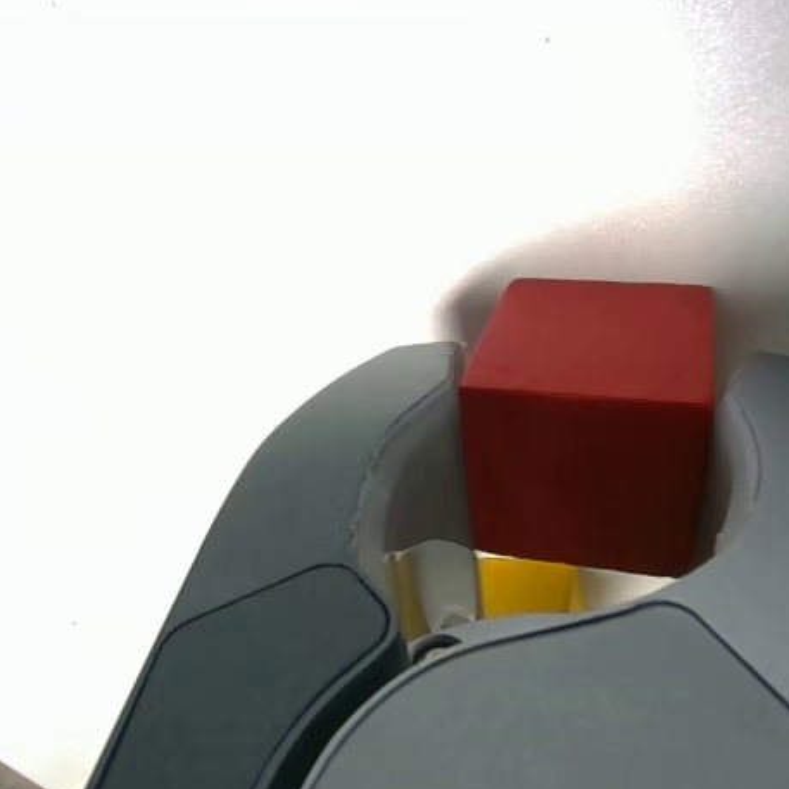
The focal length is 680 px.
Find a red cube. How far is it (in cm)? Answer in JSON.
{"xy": [589, 377], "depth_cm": 10.6}
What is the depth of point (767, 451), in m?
0.080
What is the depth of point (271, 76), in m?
0.129
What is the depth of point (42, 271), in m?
0.177
